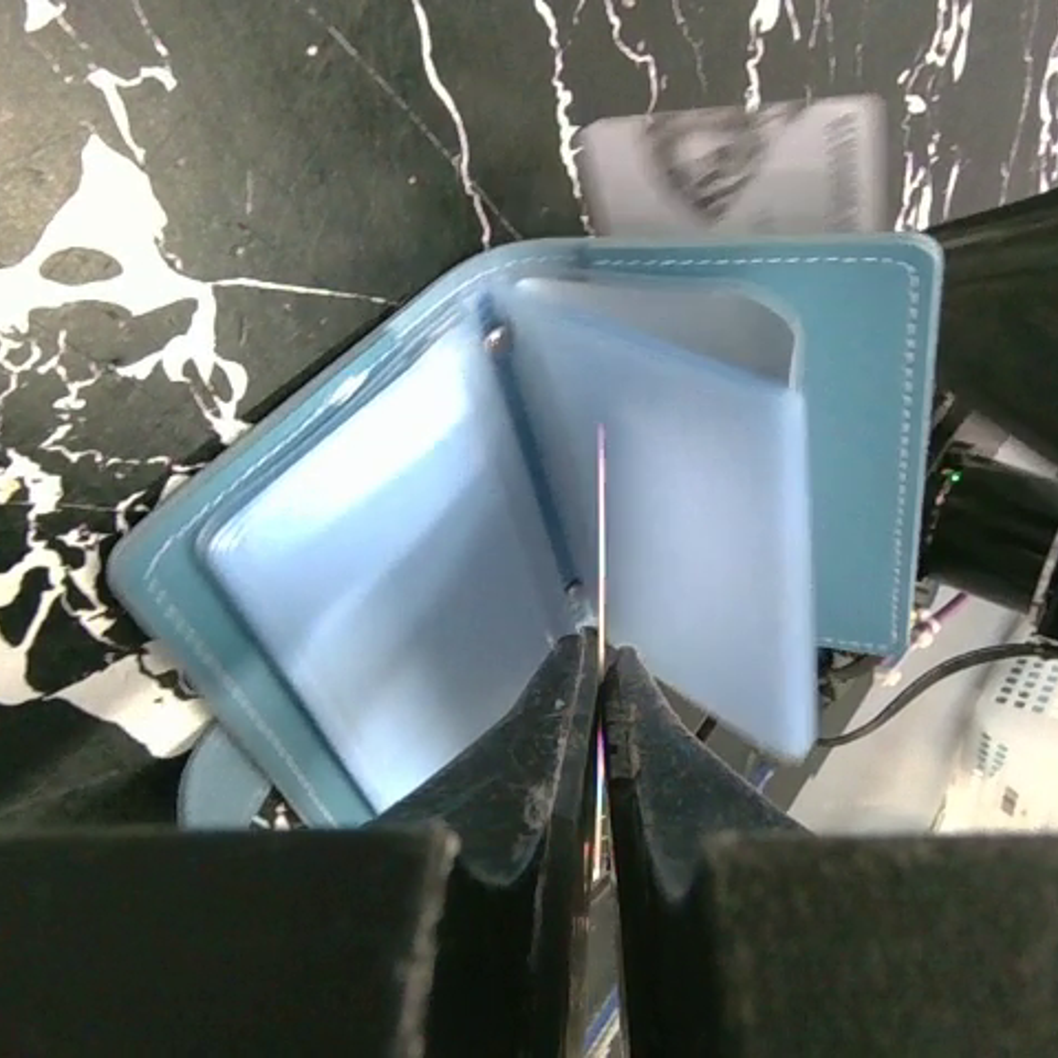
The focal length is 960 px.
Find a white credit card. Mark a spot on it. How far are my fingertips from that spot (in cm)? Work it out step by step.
Where the fingertips would meet: at (595, 652), depth ≈ 14.9 cm
White credit card: at (774, 170), depth ≈ 17.2 cm
Forward = object depth − fingertip depth = 17.2 − 14.9 = 2.3 cm
Right of the fingertips ≈ 3.2 cm
Down from the fingertips ≈ -8.4 cm
Distance = √(forward² + right² + down²) = √(2.3² + 3.2² + (-8.4)²) = 9.3 cm
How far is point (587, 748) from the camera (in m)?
0.10
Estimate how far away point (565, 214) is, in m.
0.18
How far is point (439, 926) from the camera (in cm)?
3.6
